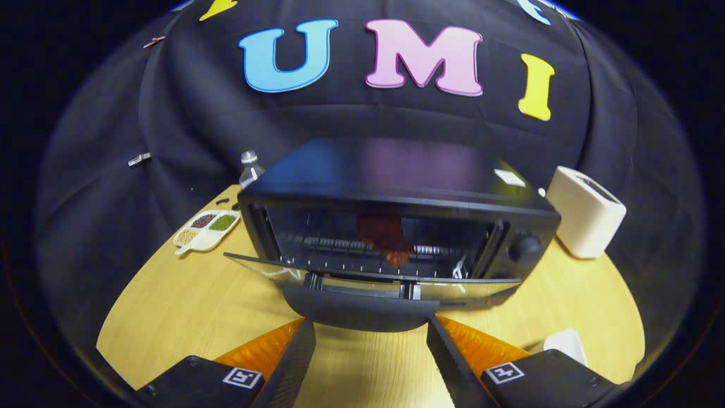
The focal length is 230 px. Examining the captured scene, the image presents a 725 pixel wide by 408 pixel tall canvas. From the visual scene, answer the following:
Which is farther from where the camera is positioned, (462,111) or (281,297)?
(462,111)

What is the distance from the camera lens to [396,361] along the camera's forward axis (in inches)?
8.16

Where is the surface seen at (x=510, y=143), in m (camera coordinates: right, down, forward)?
(0.492, -0.250, 0.640)

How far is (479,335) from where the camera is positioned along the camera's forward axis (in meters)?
0.095

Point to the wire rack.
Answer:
(332, 244)

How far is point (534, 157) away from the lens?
65.2cm

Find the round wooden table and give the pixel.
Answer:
(192, 304)

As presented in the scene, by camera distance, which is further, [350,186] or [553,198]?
[553,198]

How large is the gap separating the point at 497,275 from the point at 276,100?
736 millimetres

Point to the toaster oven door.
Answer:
(368, 276)

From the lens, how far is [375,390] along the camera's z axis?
0.172 meters

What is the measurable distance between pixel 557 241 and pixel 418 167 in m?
0.432

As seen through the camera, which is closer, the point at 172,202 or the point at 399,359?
the point at 399,359

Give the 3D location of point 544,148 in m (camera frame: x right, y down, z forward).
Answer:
(0.664, -0.264, 0.629)

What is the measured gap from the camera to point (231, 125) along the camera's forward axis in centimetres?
62.8

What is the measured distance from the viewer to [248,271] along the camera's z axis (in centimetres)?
35.5

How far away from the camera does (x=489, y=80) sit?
53.9 cm

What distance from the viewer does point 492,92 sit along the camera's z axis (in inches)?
22.02

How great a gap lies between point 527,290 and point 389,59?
725 millimetres

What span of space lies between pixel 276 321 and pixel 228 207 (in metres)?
0.443
